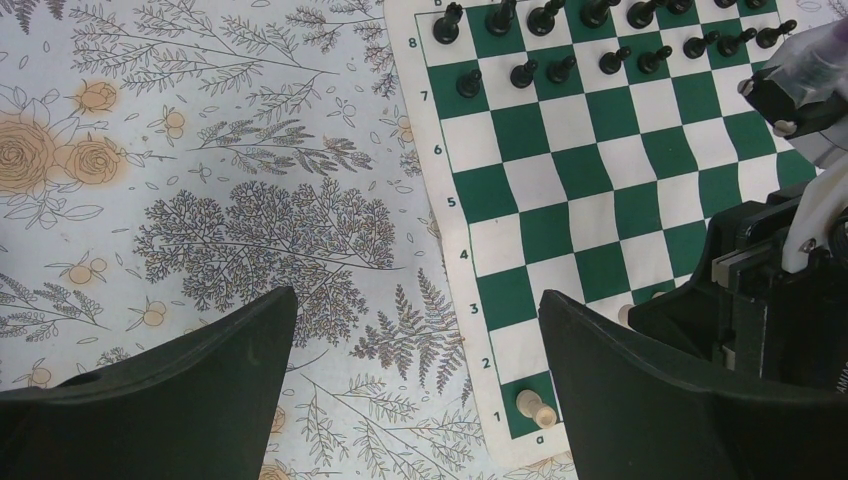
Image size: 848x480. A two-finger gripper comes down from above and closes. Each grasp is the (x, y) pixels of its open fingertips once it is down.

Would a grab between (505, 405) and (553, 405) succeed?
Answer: Yes

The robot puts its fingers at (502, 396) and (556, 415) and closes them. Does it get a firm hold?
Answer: Yes

